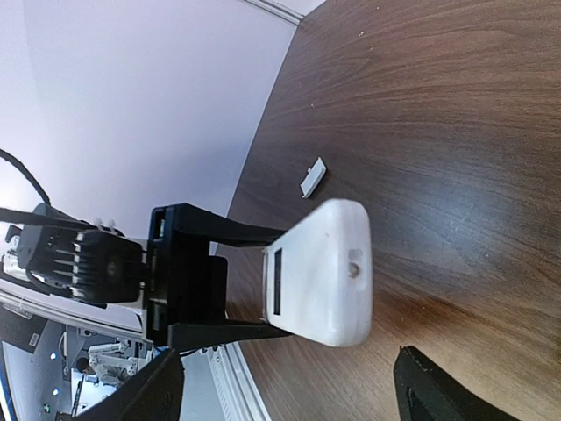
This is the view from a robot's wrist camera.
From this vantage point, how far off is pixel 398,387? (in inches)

roughly 3.5 in

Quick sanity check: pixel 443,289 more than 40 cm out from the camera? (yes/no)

no

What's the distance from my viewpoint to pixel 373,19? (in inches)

roughly 14.0 in

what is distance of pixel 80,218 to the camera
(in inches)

roughly 25.3 in

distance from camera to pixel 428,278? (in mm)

roughly 196 mm

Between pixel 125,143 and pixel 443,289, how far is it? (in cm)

roughly 72.9 cm

